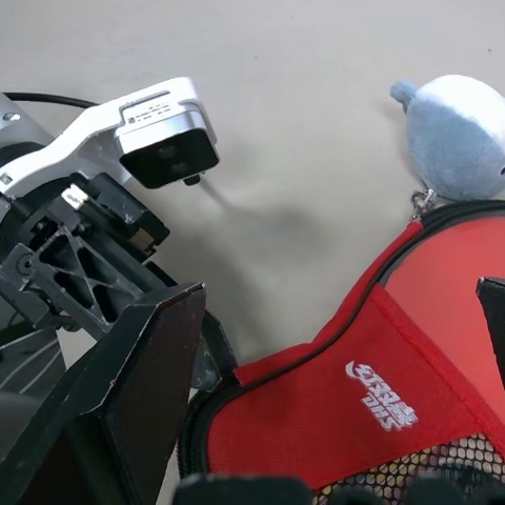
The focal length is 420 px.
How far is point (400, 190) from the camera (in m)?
0.258
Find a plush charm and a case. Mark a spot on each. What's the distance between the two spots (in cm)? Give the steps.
Plush charm: pixel (466, 136), depth ≈ 21.3 cm
Case: pixel (425, 389), depth ≈ 18.4 cm
Gap across the image ≈ 12.5 cm
Depth gap = 21.3 - 18.4 = 2.9 cm
Total distance = √(gap across the image² + depth gap²) = √(12.5² + 2.9²) = 12.8 cm
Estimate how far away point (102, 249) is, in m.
0.142
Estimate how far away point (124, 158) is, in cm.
15.5
